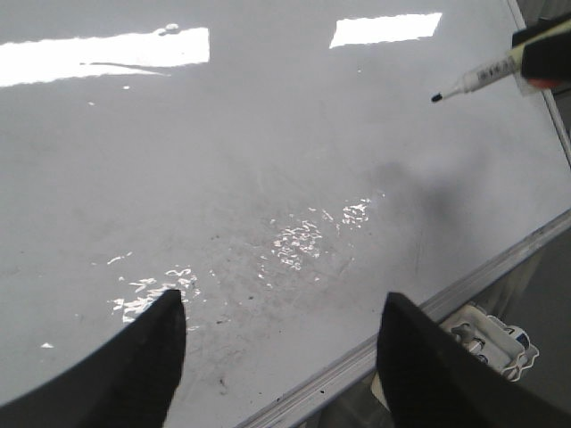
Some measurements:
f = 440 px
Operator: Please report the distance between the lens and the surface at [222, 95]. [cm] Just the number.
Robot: 29.8
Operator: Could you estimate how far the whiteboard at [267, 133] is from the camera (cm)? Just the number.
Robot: 31.3
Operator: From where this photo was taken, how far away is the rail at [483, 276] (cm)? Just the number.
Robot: 41.5
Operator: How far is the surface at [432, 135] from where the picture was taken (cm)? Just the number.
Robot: 42.0
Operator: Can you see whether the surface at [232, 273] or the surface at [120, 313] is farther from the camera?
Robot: surface at [232, 273]
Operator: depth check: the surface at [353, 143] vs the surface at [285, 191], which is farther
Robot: surface at [353, 143]
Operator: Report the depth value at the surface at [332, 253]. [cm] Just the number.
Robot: 32.2
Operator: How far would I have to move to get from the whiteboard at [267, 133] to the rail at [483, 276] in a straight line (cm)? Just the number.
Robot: 25.3
